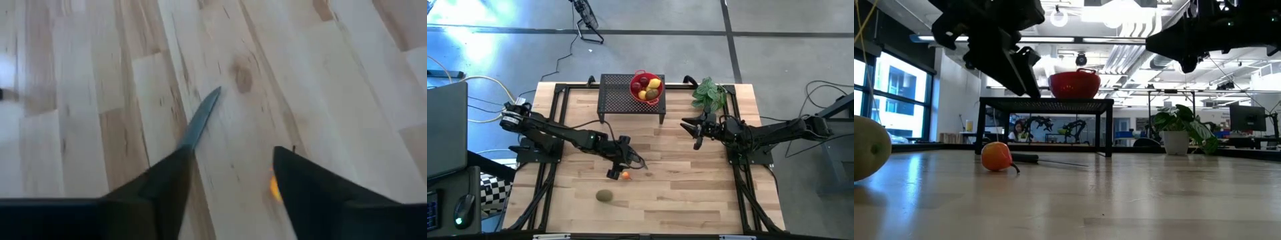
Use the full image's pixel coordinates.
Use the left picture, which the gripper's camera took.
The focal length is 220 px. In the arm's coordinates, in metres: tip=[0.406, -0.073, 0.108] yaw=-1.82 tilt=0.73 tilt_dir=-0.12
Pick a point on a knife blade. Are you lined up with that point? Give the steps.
Knife blade: at (199, 120)
Going straight down, the gripper lands at: (239, 181)
Offset right in the image ≈ -0.035 m
Offset up in the image ≈ 0.057 m
Image right, in the arm's axes = (cos(yaw), sin(yaw)) = (cos(-1.82), sin(-1.82)) = (-0.247, -0.969)
Image up, in the arm's axes = (-sin(yaw), cos(yaw)) = (0.969, -0.247)
Move = offset right × image right + offset up × image up = -0.035 × (-0.247, -0.969) + 0.057 × (0.969, -0.247) = (0.064, 0.020) m
Target = tip + move = (0.406, -0.073) + (0.064, 0.020) = (0.470, -0.053) m
Length of the move = √(0.064² + 0.020²) = 0.067 m
Lined up (within 0.02 m)? 0.067 ≥ 0.02, so no
